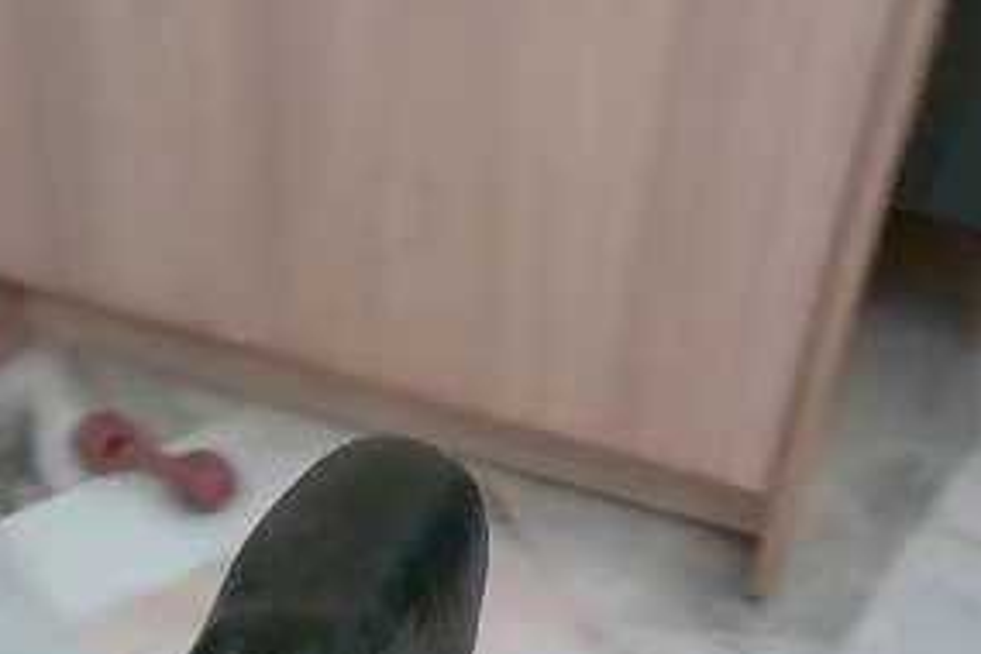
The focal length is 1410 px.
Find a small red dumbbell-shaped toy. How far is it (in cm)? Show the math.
Location: (115, 442)
Opposite edges: (76, 430), (232, 493)
Size in pixels = sqrt((232 - 76)^2 + (493 - 430)^2) = 168 px
Physical size: about 11.2 cm
Depth = focal length * physical size / size in pixels = 1410 * 11.2 / 168 = 94.0 cm
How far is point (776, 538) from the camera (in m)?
0.878
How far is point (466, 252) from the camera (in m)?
0.802
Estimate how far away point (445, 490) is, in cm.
9.6
